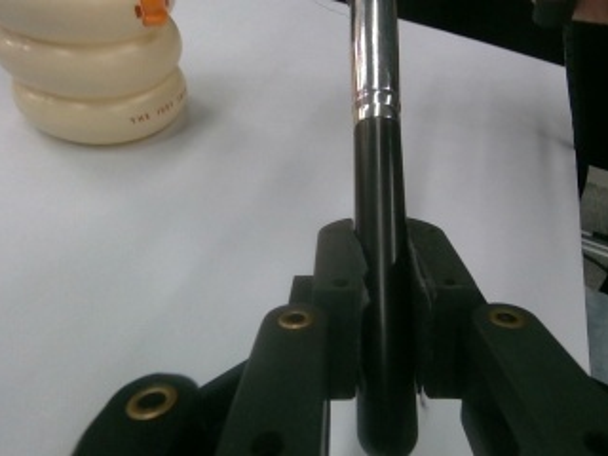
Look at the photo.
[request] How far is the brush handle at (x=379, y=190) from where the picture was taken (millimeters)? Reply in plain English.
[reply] The distance between the lens and the brush handle at (x=379, y=190) is 86 millimeters.
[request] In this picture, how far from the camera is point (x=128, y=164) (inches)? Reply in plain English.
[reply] Point (x=128, y=164) sits 10.5 inches from the camera.
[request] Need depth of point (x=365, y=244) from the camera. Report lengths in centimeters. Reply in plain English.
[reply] Point (x=365, y=244) appears at a camera distance of 8.4 centimeters.
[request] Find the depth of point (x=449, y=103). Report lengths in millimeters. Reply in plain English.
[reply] Point (x=449, y=103) sits 367 millimeters from the camera.
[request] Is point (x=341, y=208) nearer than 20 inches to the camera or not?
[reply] Yes
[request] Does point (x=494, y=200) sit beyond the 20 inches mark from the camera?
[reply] No
